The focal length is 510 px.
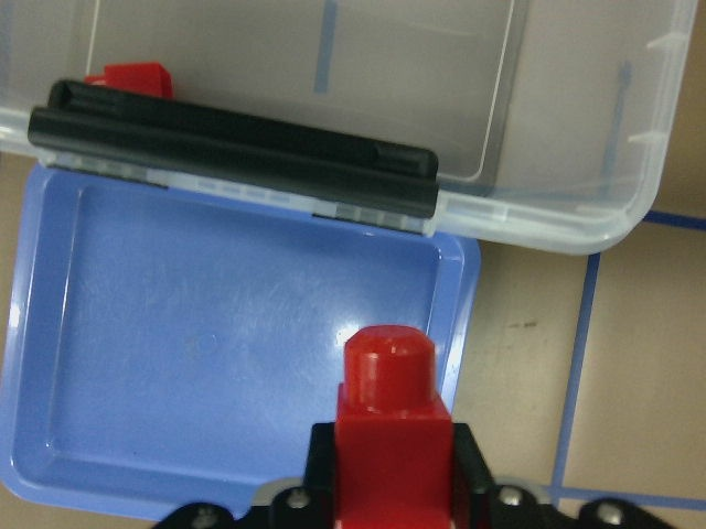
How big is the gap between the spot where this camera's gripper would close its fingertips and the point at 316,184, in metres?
0.120

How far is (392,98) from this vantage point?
395 mm

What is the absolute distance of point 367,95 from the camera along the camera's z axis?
0.394 metres

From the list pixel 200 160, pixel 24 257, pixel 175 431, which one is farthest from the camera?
pixel 175 431

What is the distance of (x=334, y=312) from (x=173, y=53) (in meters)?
0.232

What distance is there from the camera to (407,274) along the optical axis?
0.410 metres

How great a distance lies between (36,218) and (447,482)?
352 millimetres

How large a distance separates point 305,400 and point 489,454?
16.1 cm

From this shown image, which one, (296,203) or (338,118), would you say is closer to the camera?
(296,203)

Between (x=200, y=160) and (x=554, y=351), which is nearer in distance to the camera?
(x=200, y=160)

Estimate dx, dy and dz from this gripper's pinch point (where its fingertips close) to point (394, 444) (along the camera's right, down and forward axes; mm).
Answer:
(-2, -9, -21)

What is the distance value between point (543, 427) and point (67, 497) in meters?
0.378

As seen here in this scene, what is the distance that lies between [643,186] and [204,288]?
30.6 cm

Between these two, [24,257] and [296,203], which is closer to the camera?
[296,203]

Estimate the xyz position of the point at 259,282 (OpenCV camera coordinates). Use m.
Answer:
(-0.077, 0.015, 0.402)

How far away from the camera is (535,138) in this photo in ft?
1.330

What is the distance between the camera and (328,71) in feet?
1.280

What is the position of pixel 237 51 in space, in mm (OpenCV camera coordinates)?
(-91, -161, 385)

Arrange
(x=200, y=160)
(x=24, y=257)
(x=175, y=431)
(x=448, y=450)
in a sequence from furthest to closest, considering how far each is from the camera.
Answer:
(x=175, y=431), (x=24, y=257), (x=200, y=160), (x=448, y=450)

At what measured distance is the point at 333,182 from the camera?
229mm

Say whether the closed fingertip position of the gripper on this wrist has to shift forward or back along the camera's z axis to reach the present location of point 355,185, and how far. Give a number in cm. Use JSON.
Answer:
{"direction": "forward", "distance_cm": 6.9}

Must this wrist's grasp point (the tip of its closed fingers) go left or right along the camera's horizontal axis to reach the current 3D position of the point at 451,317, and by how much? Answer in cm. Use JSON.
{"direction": "right", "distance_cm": 6.0}

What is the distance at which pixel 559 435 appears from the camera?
431mm

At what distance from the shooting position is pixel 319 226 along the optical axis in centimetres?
40.2

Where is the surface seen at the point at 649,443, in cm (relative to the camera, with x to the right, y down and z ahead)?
(25.0, 15.4, 43.7)

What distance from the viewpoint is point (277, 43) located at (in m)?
0.386

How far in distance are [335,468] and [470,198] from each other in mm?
143
